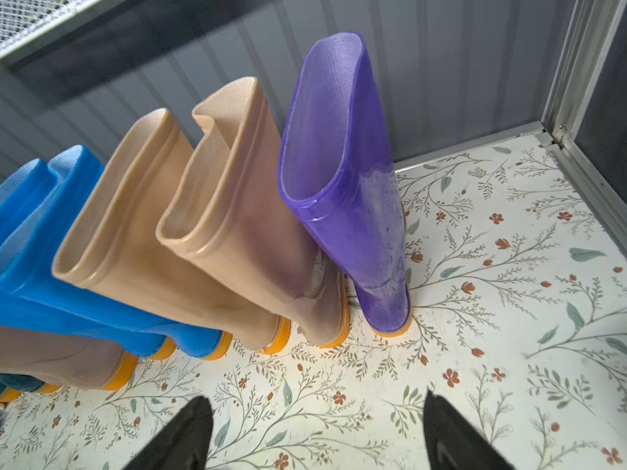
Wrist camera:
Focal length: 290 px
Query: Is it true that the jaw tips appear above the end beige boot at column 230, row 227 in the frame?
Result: No.
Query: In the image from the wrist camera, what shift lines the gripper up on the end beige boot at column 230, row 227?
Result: 5.5 cm left, then 2.3 cm up.
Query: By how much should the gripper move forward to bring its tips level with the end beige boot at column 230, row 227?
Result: 9.4 cm.
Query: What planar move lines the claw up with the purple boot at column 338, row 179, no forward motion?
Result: 0.7 cm right, then 5.4 cm up.
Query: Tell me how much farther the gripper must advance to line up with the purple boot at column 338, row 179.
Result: 7.7 cm.
